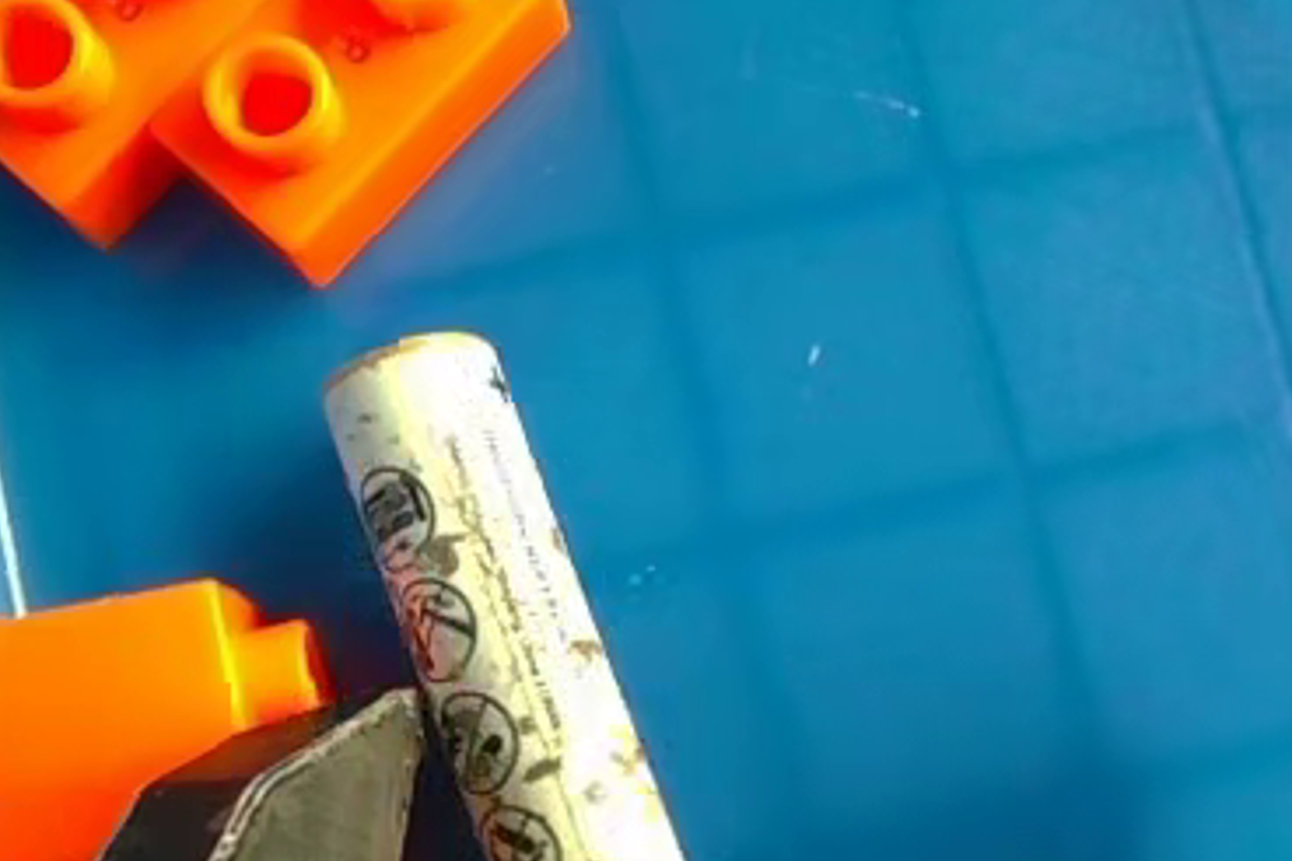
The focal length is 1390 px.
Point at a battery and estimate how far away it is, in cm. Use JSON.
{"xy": [498, 628], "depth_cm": 9.7}
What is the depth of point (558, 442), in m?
0.114
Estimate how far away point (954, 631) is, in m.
0.113
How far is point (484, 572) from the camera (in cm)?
9.7
